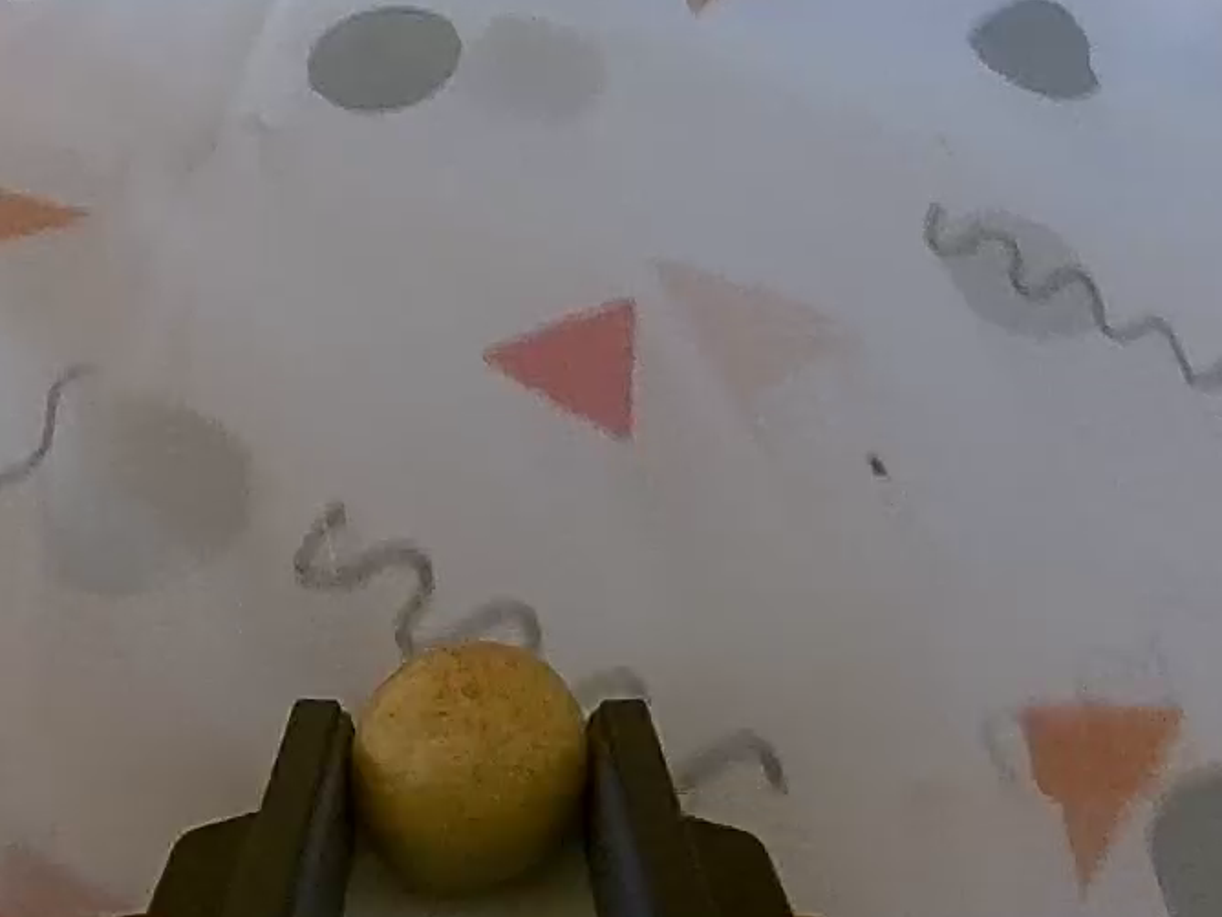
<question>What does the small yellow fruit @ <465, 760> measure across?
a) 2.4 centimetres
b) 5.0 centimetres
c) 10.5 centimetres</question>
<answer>a</answer>
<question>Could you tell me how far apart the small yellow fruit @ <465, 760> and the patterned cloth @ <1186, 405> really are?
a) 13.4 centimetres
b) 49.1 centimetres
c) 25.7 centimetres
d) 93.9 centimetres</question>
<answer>a</answer>
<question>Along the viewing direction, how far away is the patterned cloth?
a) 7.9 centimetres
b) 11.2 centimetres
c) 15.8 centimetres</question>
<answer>c</answer>
